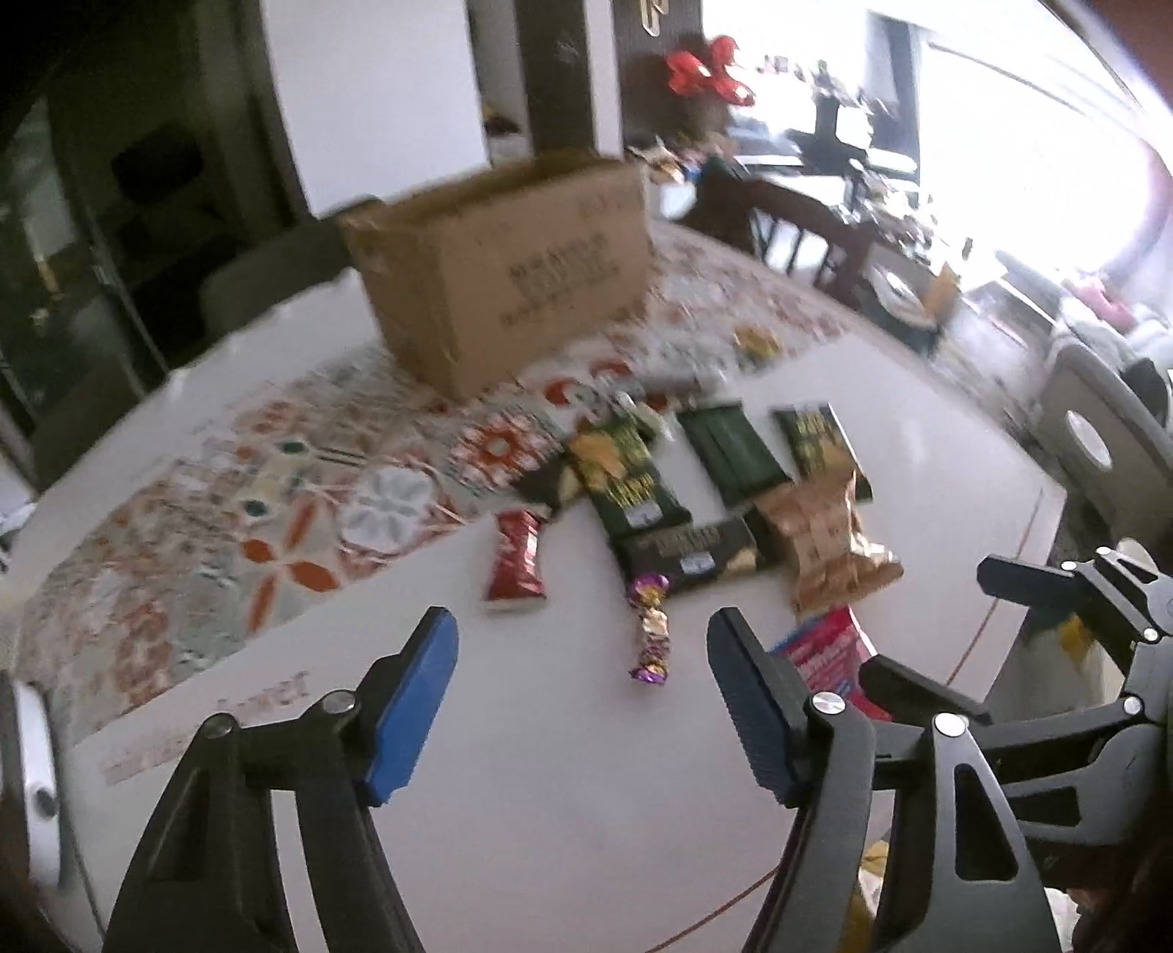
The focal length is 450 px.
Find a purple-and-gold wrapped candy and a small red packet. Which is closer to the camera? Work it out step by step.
Purple-and-gold wrapped candy: at (651, 630), depth ≈ 20.7 cm
Small red packet: at (515, 556), depth ≈ 24.0 cm
Depths: 20.7 < 24.0
Closer to the camera: purple-and-gold wrapped candy
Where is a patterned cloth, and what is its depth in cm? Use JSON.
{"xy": [243, 506], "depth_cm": 30.4}
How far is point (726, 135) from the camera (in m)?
1.99
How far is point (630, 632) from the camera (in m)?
0.23
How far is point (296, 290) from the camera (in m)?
0.57
